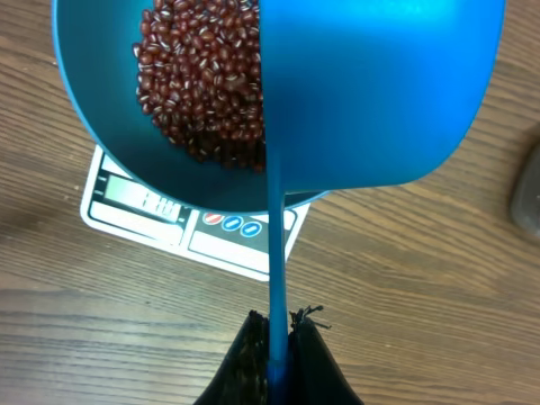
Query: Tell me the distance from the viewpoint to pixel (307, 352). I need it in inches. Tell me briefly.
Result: Pixel (307, 352) is at a depth of 2.7 inches.
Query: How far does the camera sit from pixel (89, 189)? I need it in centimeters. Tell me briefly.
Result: The distance from the camera to pixel (89, 189) is 25.9 centimeters.
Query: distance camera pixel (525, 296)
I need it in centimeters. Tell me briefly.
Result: Pixel (525, 296) lies at roughly 32.2 centimeters from the camera.
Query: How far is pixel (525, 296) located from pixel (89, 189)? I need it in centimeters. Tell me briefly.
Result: Pixel (525, 296) and pixel (89, 189) are 37.9 centimeters apart.
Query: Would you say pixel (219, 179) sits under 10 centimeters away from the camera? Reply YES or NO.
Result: NO
